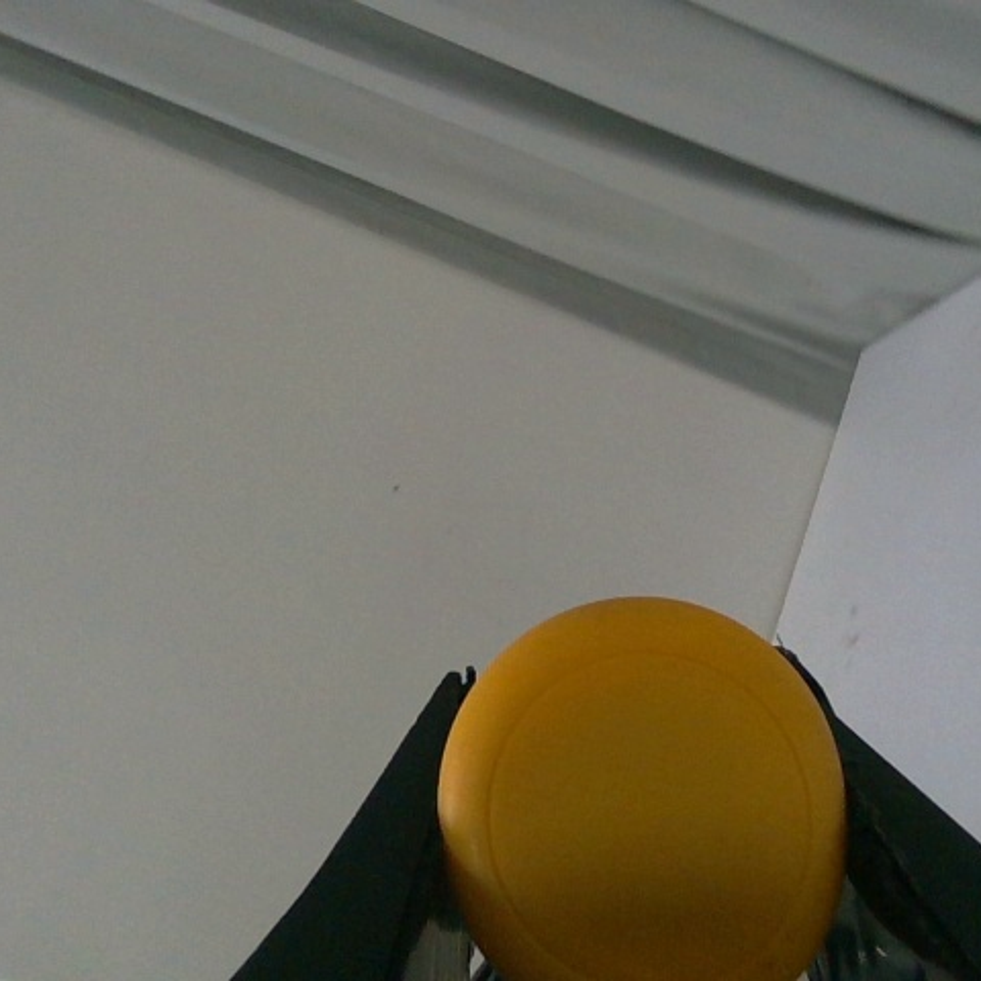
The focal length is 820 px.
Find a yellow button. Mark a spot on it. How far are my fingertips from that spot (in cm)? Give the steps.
Where the fingertips would meet: at (579, 683), depth ≈ 10.0 cm
Yellow button: at (640, 787), depth ≈ 7.0 cm
Forward = object depth − fingertip depth = 7.0 − 10.0 = -3.0 cm
Right of the fingertips ≈ 0.3 cm
Down from the fingertips ≈ 0.2 cm
Straight-line distance = √(forward² + right² + down²) = √((-3.0)² + 0.3² + 0.2²) = 3.0 cm
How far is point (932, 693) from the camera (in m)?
0.571
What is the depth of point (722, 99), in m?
0.542
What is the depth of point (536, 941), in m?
0.067
